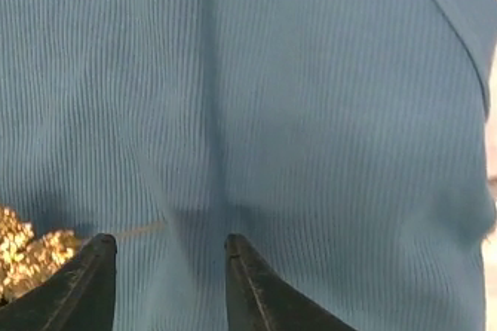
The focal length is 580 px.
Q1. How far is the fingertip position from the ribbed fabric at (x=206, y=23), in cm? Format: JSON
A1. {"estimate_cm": 6.2}

